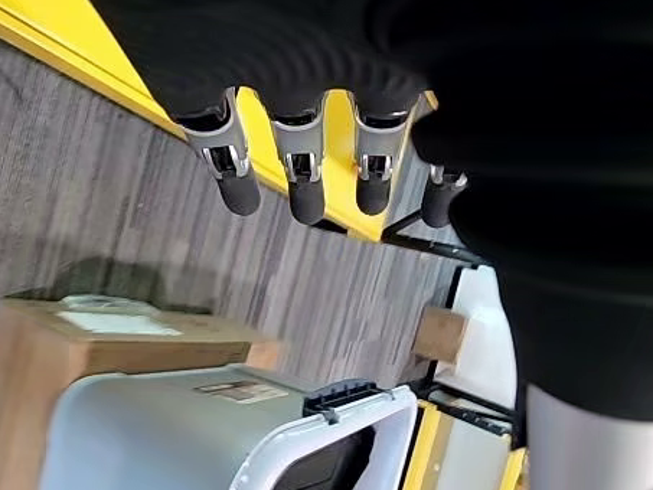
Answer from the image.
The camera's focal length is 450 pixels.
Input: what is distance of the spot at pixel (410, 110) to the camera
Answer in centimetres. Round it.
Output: 13 centimetres.
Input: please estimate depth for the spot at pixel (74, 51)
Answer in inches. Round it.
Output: 15 inches.
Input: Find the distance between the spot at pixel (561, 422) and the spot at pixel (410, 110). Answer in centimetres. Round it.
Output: 9 centimetres.
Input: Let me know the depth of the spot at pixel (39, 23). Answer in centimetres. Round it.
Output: 36 centimetres.
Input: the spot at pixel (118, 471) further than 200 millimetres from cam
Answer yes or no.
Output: Yes.
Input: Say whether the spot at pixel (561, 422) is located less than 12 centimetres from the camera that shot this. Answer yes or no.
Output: Yes.
